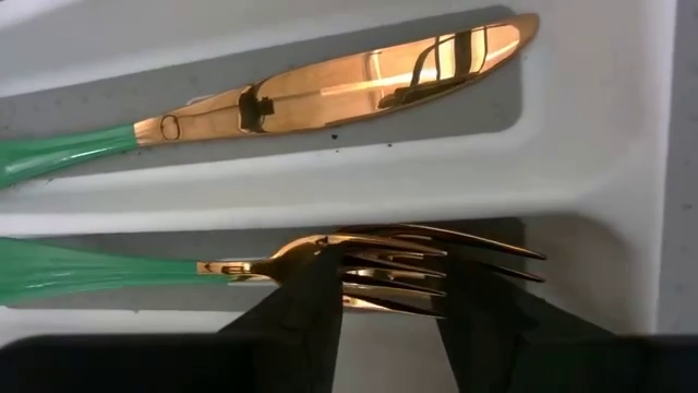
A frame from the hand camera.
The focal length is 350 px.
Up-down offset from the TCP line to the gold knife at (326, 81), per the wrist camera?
Up: 2.0 in

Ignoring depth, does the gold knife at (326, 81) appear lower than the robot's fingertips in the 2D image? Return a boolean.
False

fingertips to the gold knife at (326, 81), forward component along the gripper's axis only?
About 0.3 in

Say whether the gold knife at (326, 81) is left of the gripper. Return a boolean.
True

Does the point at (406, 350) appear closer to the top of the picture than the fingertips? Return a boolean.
False

